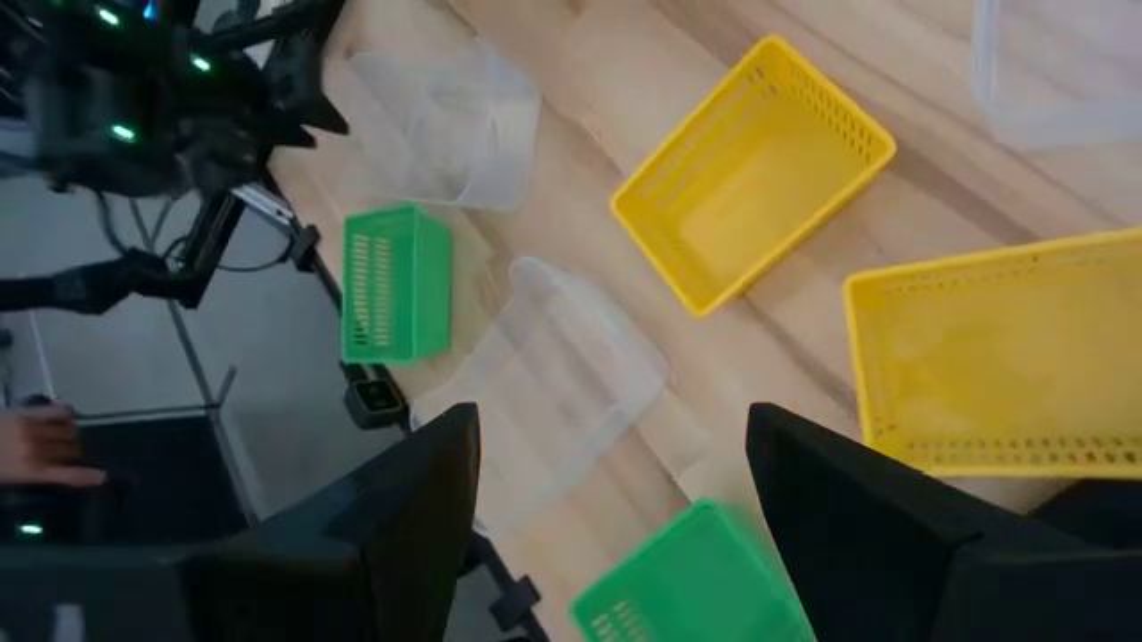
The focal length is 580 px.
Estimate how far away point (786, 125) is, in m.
0.405
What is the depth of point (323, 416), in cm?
213.8
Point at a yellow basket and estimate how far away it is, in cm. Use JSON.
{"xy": [996, 346], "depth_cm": 33.1}
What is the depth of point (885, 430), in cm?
33.7
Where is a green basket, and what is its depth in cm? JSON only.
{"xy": [398, 243], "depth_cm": 62.4}
